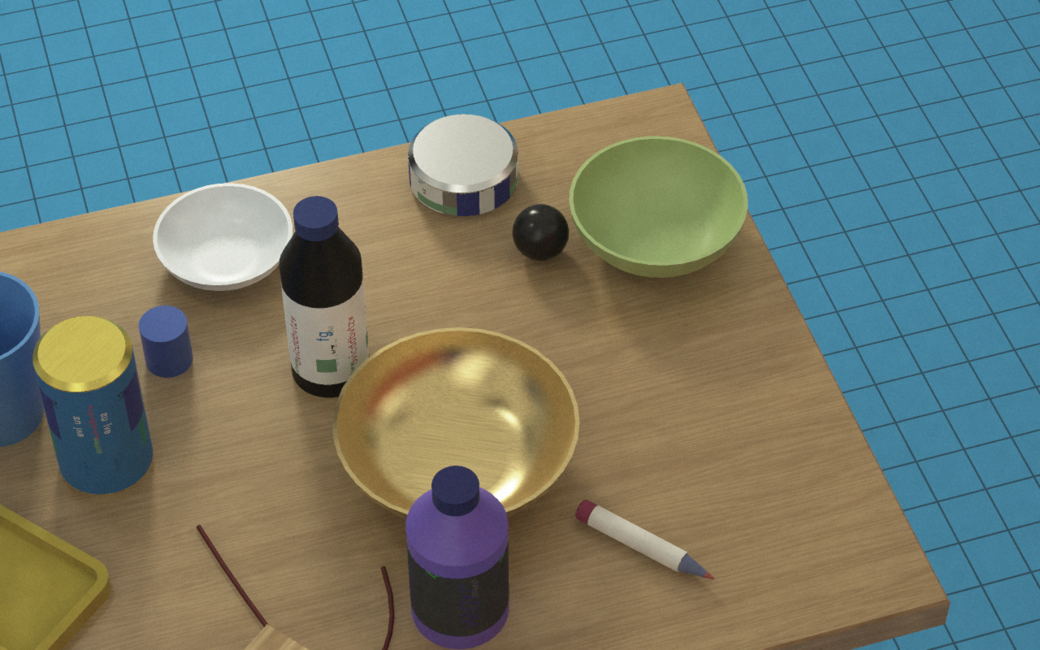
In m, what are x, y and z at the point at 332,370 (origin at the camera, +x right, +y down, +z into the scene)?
(-0.133, 0.032, 1.666)

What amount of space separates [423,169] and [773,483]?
372 mm

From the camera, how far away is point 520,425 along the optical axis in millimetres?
1661

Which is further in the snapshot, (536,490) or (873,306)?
(873,306)

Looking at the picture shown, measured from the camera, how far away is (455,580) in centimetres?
148.9

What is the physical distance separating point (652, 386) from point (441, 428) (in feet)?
0.514

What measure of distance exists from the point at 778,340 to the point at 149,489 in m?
0.468

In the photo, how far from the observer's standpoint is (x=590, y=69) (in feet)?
9.175

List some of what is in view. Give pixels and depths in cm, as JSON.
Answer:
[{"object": "bottle", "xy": [458, 561], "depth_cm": 147.6}, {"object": "bowl", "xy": [456, 418], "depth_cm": 167.1}]

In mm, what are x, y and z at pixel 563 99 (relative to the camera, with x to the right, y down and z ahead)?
(51, -266, 2763)

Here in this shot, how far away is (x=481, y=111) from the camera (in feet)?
9.022

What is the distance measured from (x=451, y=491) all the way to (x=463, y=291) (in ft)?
1.047

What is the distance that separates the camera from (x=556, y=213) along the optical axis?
175.4 centimetres

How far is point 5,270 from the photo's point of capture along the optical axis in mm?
1770

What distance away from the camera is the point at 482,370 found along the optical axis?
167.7 cm

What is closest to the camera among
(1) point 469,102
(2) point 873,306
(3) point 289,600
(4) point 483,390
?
(3) point 289,600

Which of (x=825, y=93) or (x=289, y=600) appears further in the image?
(x=825, y=93)

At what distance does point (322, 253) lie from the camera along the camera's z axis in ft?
5.220
